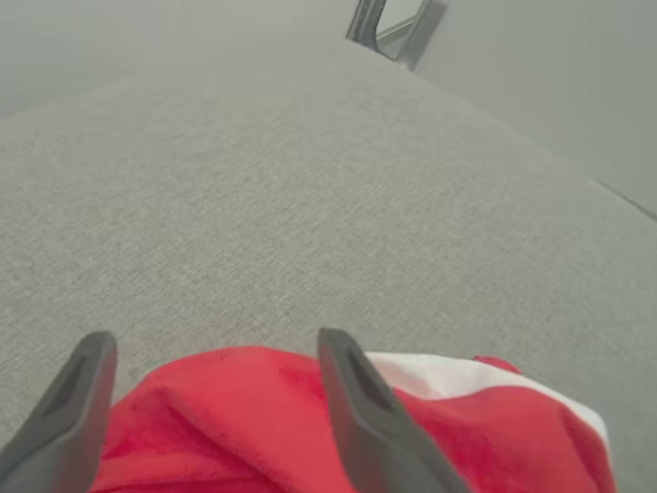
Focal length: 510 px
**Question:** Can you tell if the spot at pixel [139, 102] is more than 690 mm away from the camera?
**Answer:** no

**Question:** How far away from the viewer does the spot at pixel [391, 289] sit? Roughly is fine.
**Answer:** In camera coordinates, the spot at pixel [391, 289] has a depth of 289 mm.

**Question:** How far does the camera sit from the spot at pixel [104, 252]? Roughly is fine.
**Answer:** Relative to the camera, the spot at pixel [104, 252] sits at a depth of 234 mm.

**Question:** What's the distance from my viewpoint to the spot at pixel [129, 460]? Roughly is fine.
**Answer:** From the lens, the spot at pixel [129, 460] is about 127 mm away.

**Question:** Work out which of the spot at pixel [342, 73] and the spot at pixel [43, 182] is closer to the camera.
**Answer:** In this photo, of the spot at pixel [342, 73] and the spot at pixel [43, 182], the one closer to the camera is the spot at pixel [43, 182].

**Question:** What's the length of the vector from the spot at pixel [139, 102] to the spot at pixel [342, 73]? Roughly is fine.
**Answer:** distance from the spot at pixel [139, 102] to the spot at pixel [342, 73] is roughly 201 mm

